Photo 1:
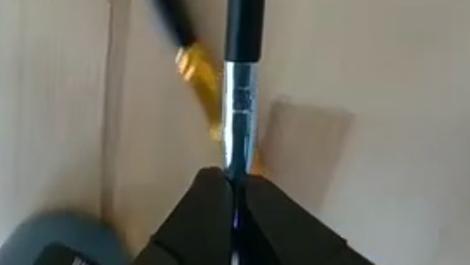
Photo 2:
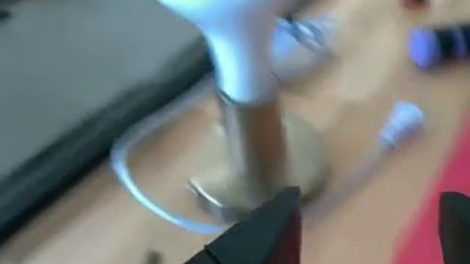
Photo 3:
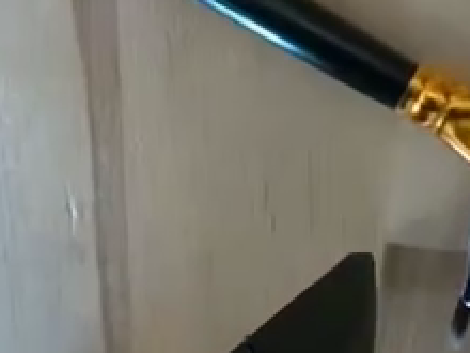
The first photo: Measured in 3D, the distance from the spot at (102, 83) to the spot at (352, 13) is eight centimetres.
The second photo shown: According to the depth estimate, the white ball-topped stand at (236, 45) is twenty-six centimetres from the camera.
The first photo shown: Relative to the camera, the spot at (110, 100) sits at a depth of seventeen centimetres.
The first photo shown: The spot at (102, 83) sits seventeen centimetres from the camera.
